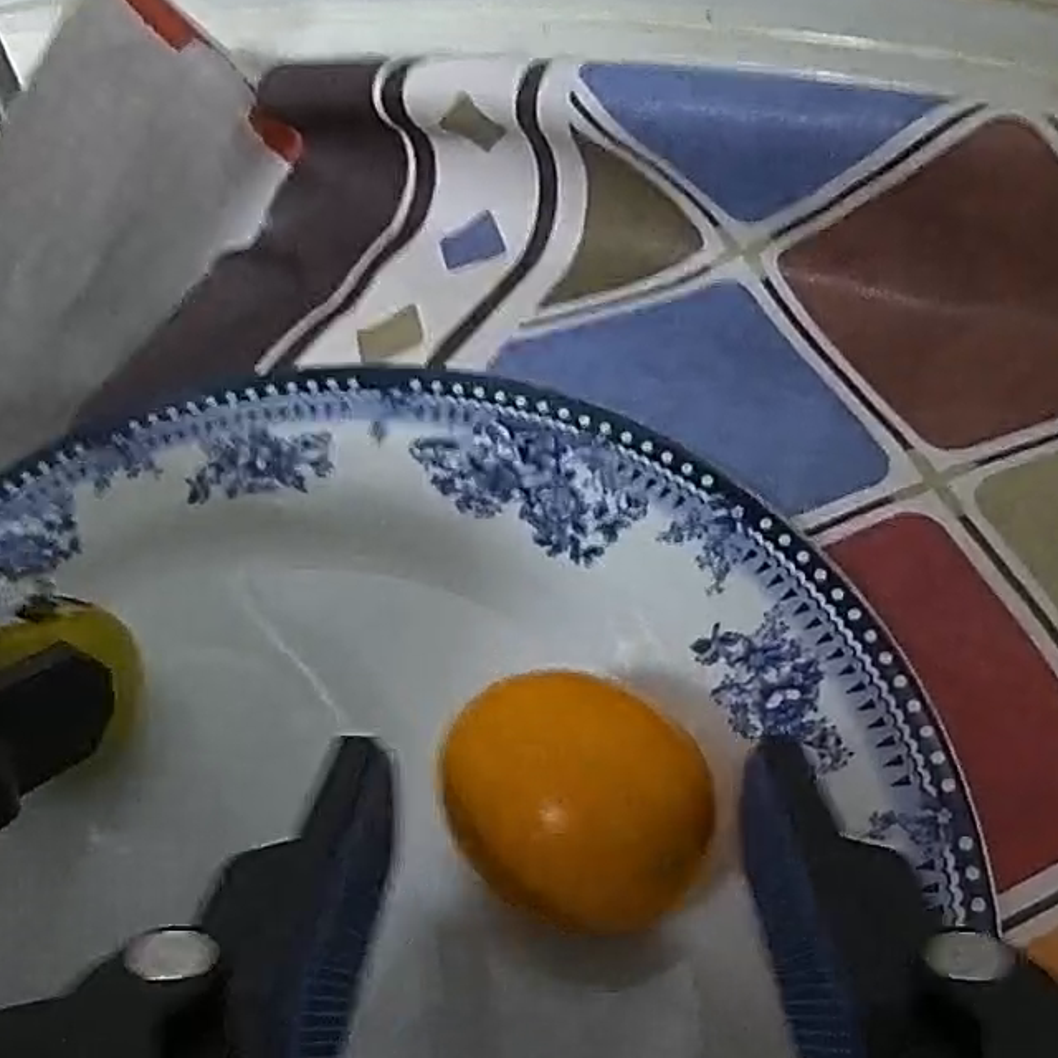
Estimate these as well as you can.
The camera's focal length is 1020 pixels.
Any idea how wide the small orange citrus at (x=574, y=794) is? Roughly 34mm.
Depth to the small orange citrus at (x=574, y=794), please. Roughly 112mm.
